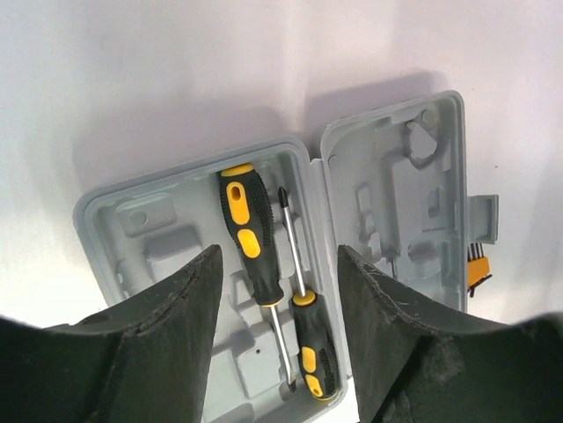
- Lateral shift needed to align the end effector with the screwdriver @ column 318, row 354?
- 2.5 cm to the right
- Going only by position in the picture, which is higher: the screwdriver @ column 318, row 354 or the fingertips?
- the fingertips
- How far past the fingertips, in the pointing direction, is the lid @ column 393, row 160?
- 9.5 cm
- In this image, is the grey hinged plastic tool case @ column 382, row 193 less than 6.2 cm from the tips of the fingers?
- no
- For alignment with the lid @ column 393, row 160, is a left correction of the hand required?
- no
